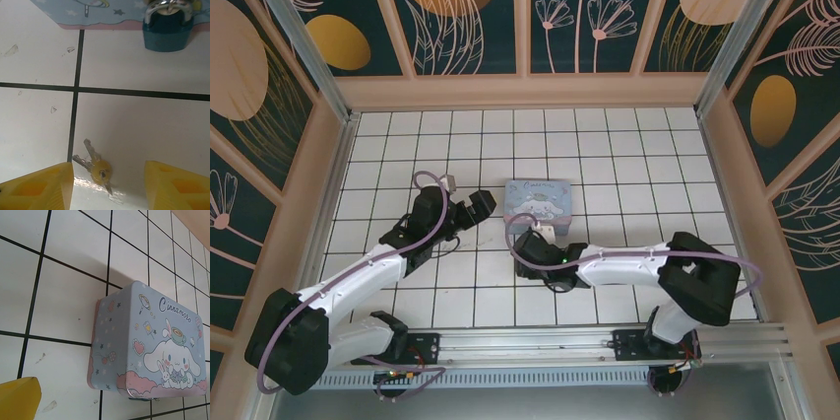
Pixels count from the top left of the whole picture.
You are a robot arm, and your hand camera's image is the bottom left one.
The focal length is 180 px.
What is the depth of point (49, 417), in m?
0.186
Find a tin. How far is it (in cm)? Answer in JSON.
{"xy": [149, 341], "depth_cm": 20.4}
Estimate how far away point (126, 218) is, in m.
0.347
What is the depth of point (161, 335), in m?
0.222
